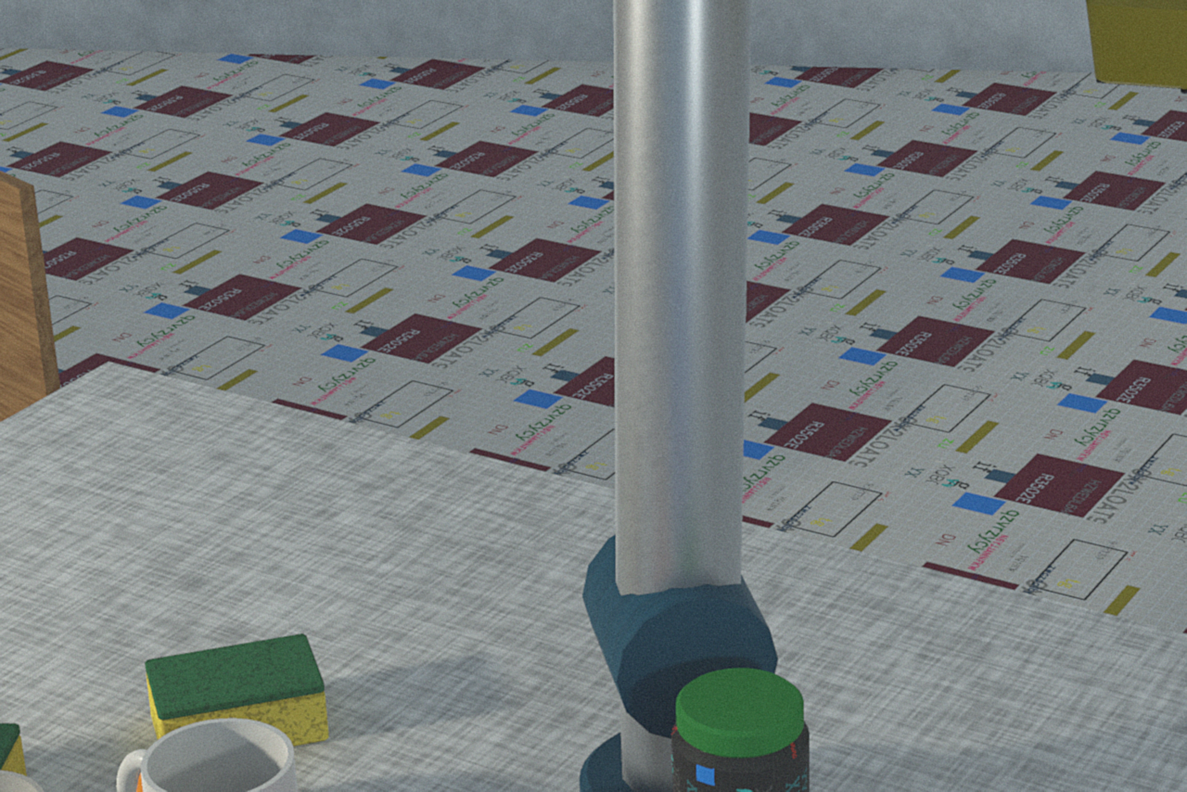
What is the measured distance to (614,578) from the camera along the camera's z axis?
4.611 feet

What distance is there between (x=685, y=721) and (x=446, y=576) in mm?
438

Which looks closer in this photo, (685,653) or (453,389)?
(685,653)

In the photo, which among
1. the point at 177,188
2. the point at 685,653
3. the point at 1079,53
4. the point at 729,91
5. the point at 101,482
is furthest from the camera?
the point at 1079,53

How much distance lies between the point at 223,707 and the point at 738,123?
1.549ft

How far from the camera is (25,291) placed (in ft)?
7.32

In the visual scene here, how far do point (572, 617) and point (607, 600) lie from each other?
0.891ft

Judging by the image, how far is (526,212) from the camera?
13.249 ft

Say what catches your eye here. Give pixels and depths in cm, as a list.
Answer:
- sponge (242, 687): 153.4 cm

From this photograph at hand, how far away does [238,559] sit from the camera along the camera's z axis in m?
1.75

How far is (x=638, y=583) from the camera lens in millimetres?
1374

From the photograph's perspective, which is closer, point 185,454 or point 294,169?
point 185,454

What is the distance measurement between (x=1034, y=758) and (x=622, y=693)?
0.894 feet

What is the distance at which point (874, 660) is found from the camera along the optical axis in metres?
1.61

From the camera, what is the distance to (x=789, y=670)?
1.60 meters

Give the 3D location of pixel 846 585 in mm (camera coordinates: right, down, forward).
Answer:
(155, 117, 1691)

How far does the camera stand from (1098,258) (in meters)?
3.81

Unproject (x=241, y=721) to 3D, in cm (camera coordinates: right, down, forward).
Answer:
(-17.6, 16.3, 137.7)
